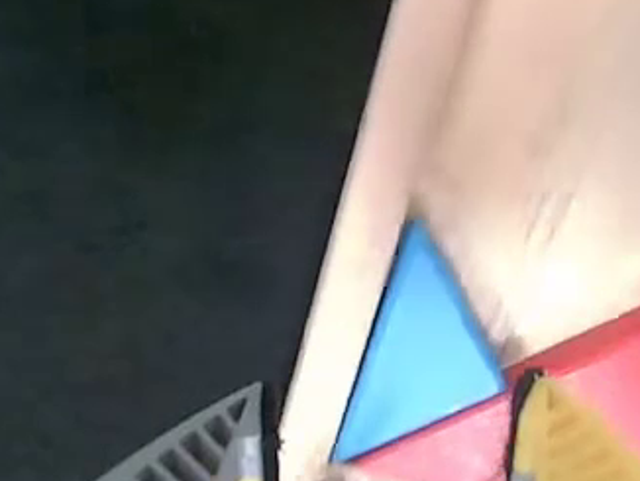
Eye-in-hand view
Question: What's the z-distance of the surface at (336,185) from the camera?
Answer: 14.4 centimeters.

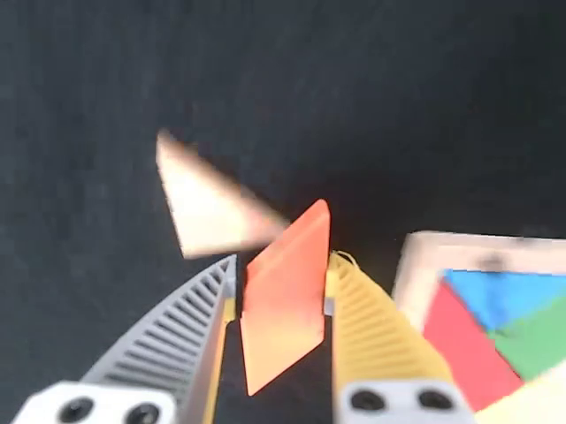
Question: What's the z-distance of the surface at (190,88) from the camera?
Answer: 11.3 centimeters.

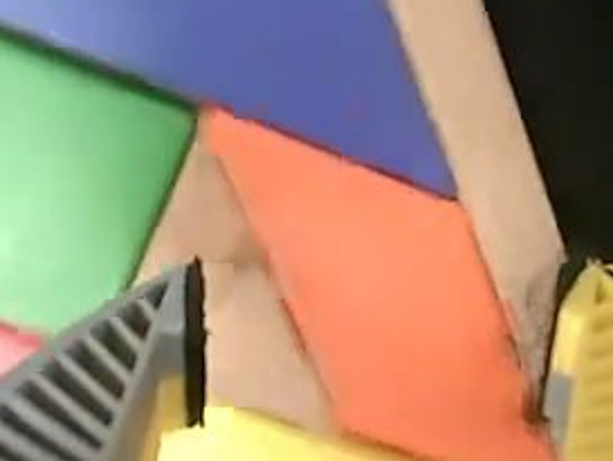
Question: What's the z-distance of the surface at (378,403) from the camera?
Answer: 14.6 centimeters.

